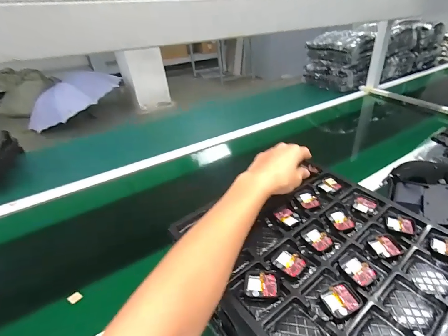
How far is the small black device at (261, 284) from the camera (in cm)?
32.7
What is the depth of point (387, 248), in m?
0.37
